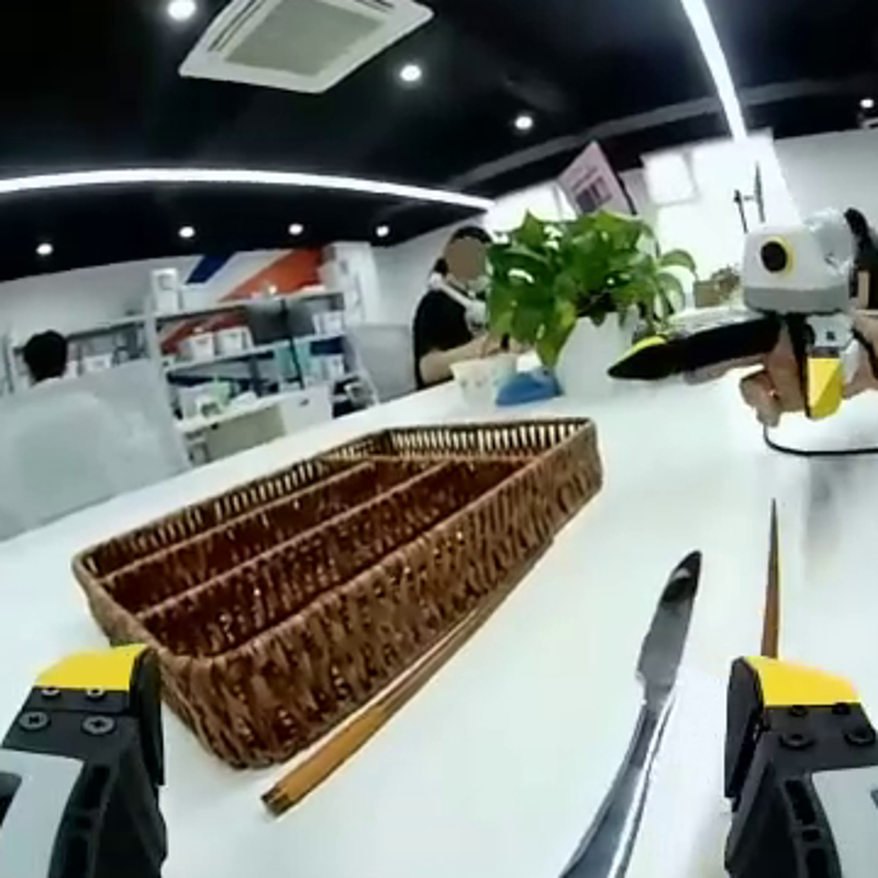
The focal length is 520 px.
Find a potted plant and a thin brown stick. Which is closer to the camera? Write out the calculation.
Potted plant: at (581, 284), depth: about 74.6 cm
Thin brown stick: at (354, 735), depth: about 16.7 cm
Comparison: 16.7 < 74.6
Closer: thin brown stick
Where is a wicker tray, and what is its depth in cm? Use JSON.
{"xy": [284, 596], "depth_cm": 26.2}
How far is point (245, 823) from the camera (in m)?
0.124
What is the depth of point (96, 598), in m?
0.230
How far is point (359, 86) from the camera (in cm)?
271.5
